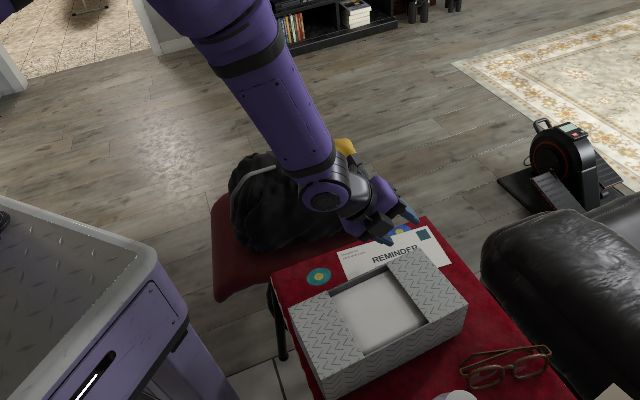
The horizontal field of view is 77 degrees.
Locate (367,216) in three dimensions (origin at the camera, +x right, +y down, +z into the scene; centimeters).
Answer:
(7.3, 2.5, 61.9)

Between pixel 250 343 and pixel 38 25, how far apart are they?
4.575 meters

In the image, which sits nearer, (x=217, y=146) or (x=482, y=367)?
(x=482, y=367)

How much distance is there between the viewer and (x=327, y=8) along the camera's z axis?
3106 millimetres

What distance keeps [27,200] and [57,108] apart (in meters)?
1.009

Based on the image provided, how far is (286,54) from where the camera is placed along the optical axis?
41.0 cm

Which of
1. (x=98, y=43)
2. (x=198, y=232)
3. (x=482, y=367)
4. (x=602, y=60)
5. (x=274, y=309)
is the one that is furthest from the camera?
(x=98, y=43)

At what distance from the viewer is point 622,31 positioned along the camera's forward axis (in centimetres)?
268.1

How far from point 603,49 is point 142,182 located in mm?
2883

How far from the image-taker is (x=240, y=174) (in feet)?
3.346

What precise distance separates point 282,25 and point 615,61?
2.144 metres

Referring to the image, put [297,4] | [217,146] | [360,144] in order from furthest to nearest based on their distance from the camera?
1. [297,4]
2. [217,146]
3. [360,144]

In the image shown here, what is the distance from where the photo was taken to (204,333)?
1436 mm

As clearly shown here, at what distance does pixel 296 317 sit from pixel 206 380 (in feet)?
0.747

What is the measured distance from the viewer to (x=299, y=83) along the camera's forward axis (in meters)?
0.439

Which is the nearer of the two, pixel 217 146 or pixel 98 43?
pixel 217 146

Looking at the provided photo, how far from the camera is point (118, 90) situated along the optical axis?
2.915 meters

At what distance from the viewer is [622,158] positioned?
182.3 cm

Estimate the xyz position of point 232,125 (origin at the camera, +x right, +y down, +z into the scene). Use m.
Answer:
(-0.522, -0.445, 2.403)

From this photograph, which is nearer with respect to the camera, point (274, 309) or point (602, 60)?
point (274, 309)

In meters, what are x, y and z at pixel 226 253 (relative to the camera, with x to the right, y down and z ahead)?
(-0.242, 0.138, 1.040)

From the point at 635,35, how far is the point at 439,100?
1.473 meters

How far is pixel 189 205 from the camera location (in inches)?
76.17
